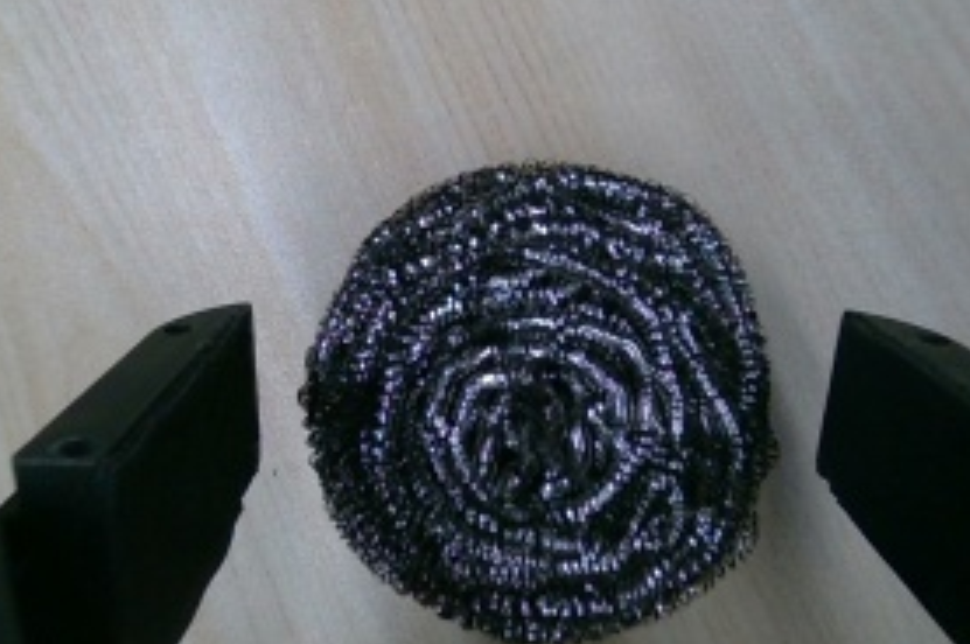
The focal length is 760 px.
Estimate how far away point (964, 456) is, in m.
0.071
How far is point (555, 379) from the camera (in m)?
0.084
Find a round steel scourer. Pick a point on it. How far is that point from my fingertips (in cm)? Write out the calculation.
Where the fingertips would meet: at (524, 334), depth ≈ 11.2 cm
Round steel scourer: at (534, 397), depth ≈ 8.4 cm
Ahead = object depth - fingertip depth = 8.4 - 11.2 = -2.8 cm
Right of the fingertips ≈ -0.1 cm
Down from the fingertips ≈ 0.5 cm
Distance = sqrt(ahead^2 + right^2 + down^2) = sqrt((-2.8)^2 + (-0.1)^2 + 0.5^2) = 2.8 cm
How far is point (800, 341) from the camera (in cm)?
11.7
